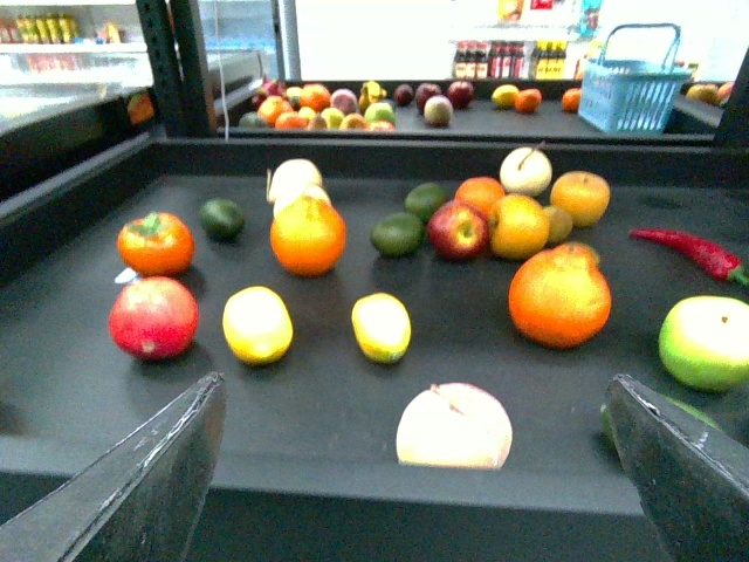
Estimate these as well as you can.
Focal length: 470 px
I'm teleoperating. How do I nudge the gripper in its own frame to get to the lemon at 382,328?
0.2 centimetres to the left, 19.4 centimetres down and 29.9 centimetres forward
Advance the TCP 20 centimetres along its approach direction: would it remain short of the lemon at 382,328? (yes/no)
yes
